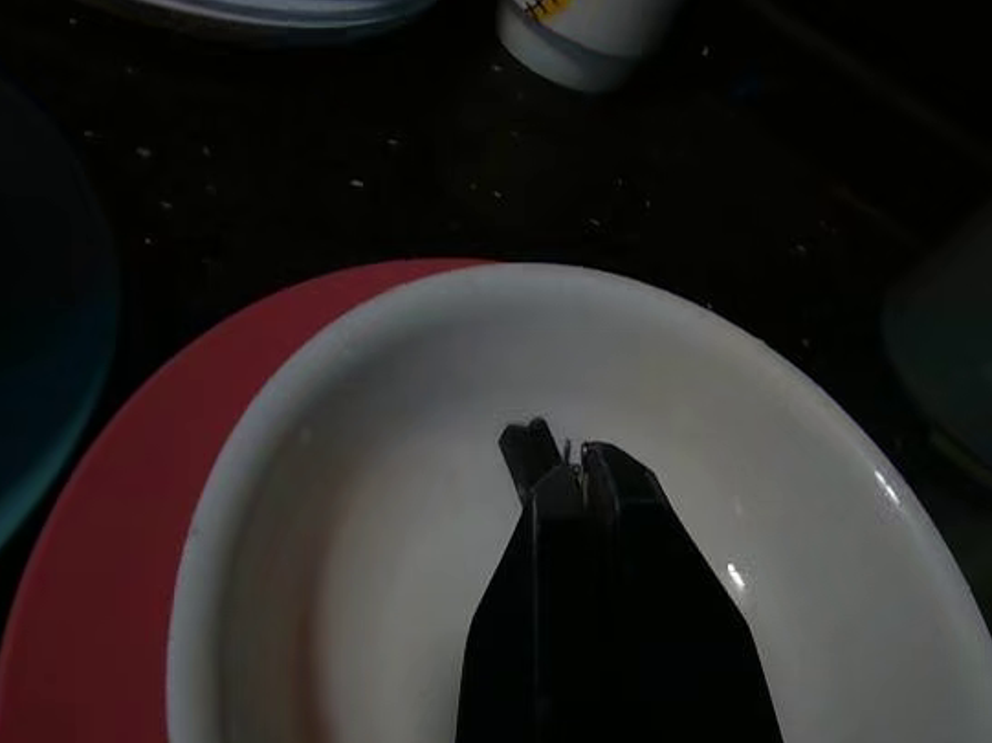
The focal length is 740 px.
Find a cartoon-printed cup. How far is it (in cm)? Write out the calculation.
Pixel: (585, 2)
Edges: (497, 15), (672, 15)
Size in pixels = 672 - 497 = 175 px
Physical size ~ 6.7 cm
Depth = focal length * physical size / size in pixels = 740 * 6.7 / 175 = 28.3 cm
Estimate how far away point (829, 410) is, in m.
0.166
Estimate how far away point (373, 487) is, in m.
0.153
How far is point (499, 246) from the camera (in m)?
0.239
